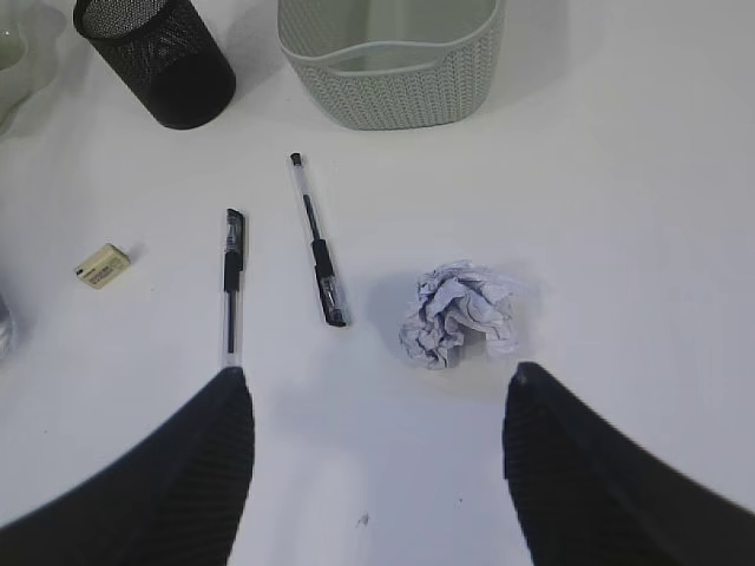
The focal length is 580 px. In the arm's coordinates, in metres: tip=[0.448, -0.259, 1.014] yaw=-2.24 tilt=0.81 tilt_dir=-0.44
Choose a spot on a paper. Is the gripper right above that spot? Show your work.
Paper: pixel (463, 311)
Spot straight below the gripper: (460, 440)
Error right in the picture ≈ 0.008 m
Error up in the picture ≈ 0.069 m
Picture right, in the arm's axes = (cos(yaw), sin(yaw)) = (cos(-2.24), sin(-2.24)) = (-0.620, -0.784)
Picture up, in the arm's axes = (-sin(yaw), cos(yaw)) = (0.784, -0.620)
Move = error right × picture right + error up × picture up = 0.008 × (-0.620, -0.784) + 0.069 × (0.784, -0.620) = (0.049, -0.049) m
New position = tip + move = (0.448, -0.259) + (0.049, -0.049) = (0.497, -0.308) m
Distance to move = √(0.049² + (-0.049)²) = 0.069 m
Lined up (within 0.02 m)? 0.069 ≥ 0.02, so no
